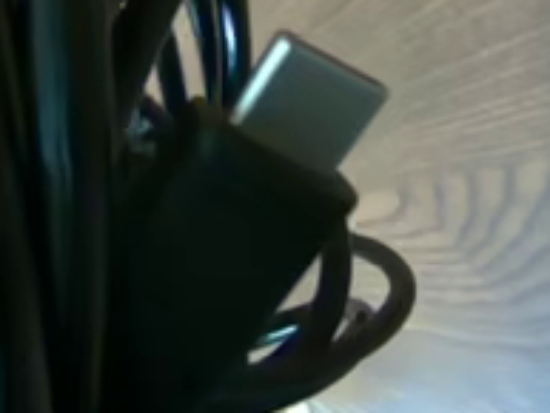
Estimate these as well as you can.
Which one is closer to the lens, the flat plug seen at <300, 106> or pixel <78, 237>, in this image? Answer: pixel <78, 237>
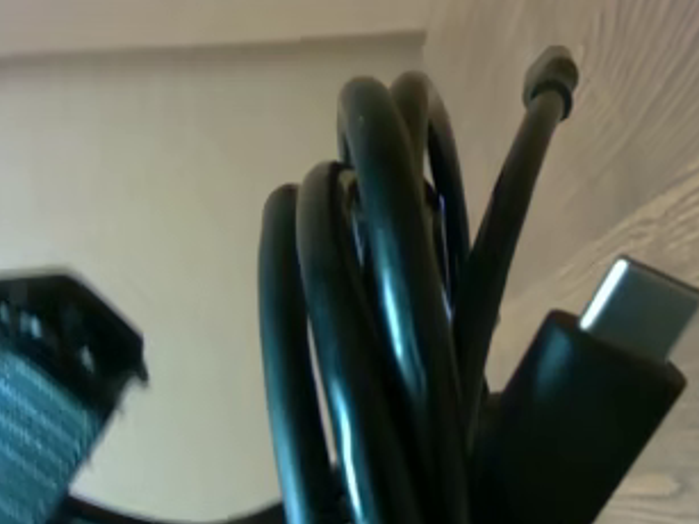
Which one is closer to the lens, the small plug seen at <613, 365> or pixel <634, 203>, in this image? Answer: small plug seen at <613, 365>
